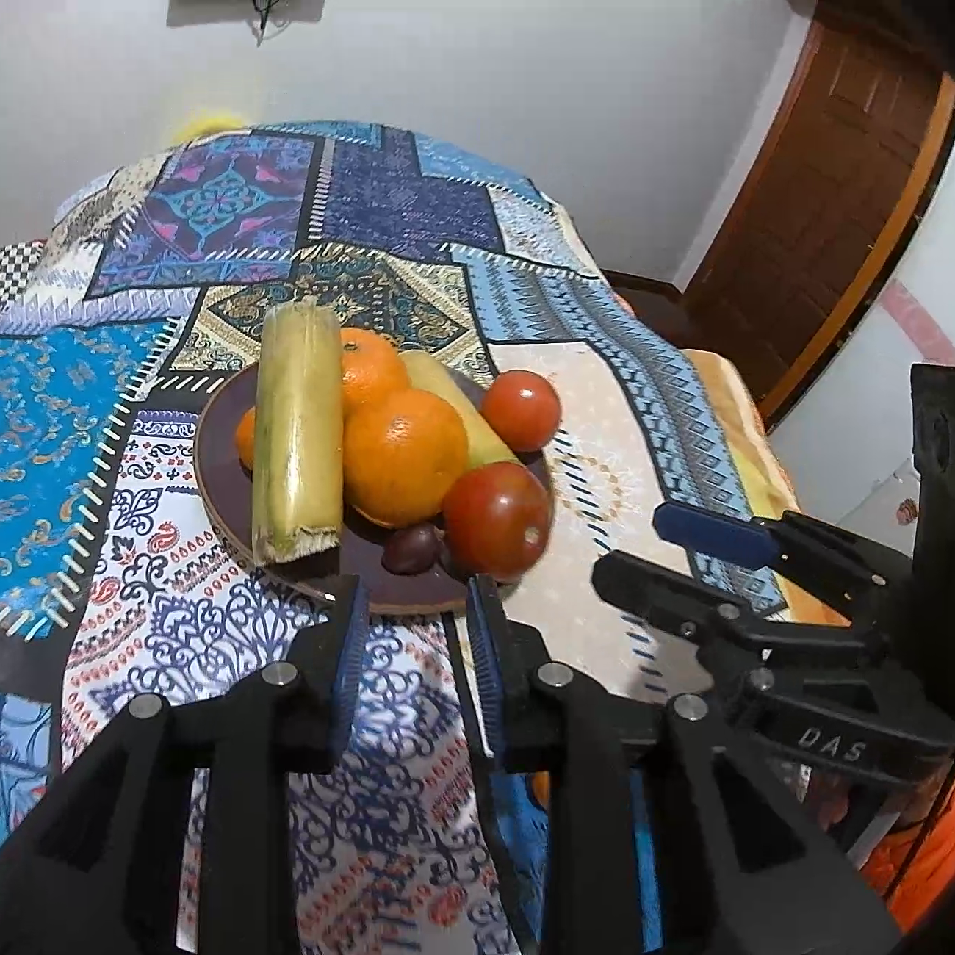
(1) Which half of the photo could you skip when looking for the yellow corn cob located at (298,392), left or right?
(A) right
(B) left
Solution: A
(2) Which side of the yellow corn cob do I nudge, left or right, so it ends up closer to the middle of the image?
(A) left
(B) right
Solution: A
